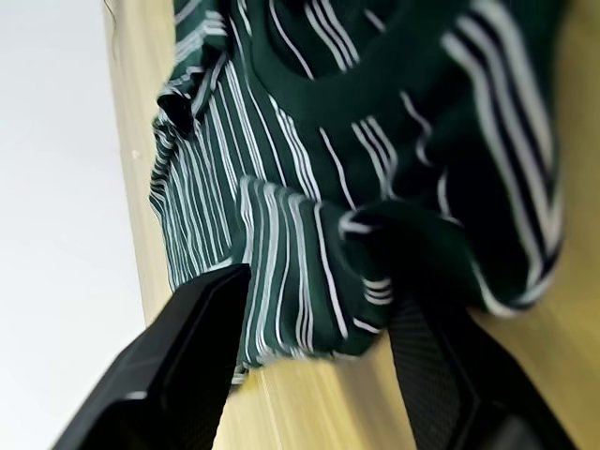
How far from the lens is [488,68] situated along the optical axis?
0.215ft

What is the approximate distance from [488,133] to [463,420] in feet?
0.21

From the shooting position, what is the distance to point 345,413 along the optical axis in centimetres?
11.8

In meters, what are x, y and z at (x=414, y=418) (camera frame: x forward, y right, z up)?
(0.073, 0.028, -0.045)

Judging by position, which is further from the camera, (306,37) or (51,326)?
(51,326)

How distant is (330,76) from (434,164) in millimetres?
55

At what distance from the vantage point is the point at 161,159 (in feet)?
1.00

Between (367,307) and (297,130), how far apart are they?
0.08m

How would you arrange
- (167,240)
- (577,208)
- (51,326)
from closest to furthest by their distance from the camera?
(577,208)
(167,240)
(51,326)

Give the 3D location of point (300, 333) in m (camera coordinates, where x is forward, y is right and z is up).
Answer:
(0.116, -0.002, -0.037)

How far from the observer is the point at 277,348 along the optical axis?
0.14 metres

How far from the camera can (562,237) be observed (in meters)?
0.06

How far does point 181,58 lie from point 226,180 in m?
0.11

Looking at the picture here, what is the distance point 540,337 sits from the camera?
0.217 feet

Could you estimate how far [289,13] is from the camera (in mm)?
118

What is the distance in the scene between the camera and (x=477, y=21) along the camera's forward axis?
64mm

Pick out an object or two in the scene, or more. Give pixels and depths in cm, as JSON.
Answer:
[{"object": "wooden table", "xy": [562, 376], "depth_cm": 6.3}, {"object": "T-shirt", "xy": [309, 169], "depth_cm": 11.9}]

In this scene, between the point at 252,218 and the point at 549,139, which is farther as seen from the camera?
the point at 252,218
